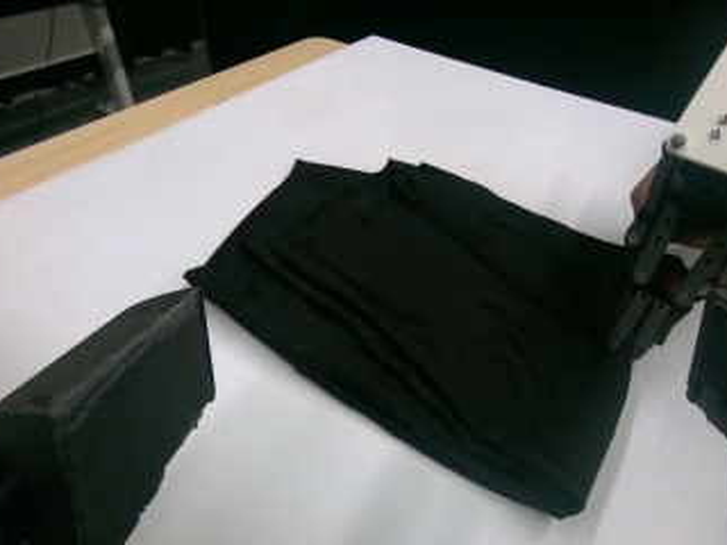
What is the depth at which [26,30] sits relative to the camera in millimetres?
1574

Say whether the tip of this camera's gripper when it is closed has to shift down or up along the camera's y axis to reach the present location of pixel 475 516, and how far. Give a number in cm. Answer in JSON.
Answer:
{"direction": "down", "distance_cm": 10.9}

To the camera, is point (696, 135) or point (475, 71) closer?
point (696, 135)

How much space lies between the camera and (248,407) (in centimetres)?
27.1

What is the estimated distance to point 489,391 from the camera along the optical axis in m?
0.266

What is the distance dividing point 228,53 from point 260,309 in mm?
1581

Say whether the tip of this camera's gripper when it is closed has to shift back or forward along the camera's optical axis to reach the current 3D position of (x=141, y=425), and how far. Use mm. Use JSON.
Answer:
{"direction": "back", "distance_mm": 43}

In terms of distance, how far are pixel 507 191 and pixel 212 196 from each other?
0.248 meters

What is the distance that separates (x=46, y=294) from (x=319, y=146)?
0.251 meters

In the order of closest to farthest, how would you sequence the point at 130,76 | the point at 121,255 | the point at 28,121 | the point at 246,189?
the point at 121,255
the point at 246,189
the point at 28,121
the point at 130,76

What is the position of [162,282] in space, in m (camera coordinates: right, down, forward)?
(-0.132, 0.007, 0.339)

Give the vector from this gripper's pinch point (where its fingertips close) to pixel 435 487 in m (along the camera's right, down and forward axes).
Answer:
(0.016, 0.098, 0.127)

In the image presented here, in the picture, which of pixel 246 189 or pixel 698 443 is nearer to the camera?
pixel 698 443

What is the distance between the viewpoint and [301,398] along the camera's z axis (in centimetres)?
27.6

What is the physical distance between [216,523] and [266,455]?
37 millimetres

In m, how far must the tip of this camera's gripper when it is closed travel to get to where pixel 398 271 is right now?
0.217

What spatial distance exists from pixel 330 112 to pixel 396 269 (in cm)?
25.9

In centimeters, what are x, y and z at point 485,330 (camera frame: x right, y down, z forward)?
(7.5, 3.5, 29.7)

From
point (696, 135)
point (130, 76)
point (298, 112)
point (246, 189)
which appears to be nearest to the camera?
point (696, 135)

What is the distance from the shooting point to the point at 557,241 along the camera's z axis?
35.8cm

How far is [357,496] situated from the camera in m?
0.237

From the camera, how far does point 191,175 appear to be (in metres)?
0.431

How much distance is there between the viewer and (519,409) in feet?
0.846

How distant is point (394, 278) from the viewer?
12.77 inches

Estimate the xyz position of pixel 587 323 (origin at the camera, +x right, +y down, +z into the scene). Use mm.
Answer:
(142, 33, 302)

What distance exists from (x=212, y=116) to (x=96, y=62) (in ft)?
6.680

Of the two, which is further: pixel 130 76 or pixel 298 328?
pixel 130 76
